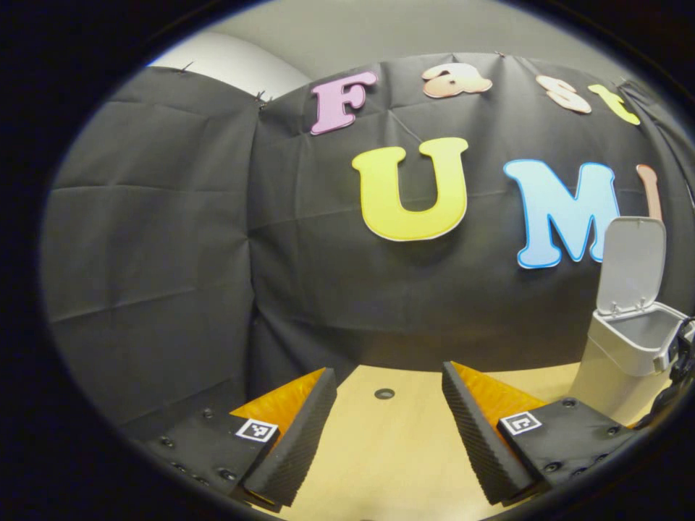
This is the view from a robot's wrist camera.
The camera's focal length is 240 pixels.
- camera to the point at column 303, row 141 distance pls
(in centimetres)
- about 80.2 cm
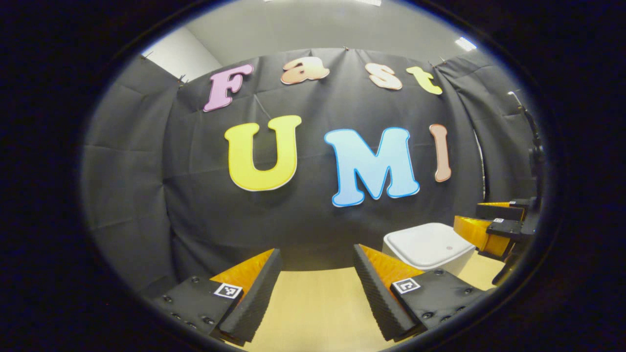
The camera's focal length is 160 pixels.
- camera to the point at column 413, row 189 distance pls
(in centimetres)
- about 58.1 cm
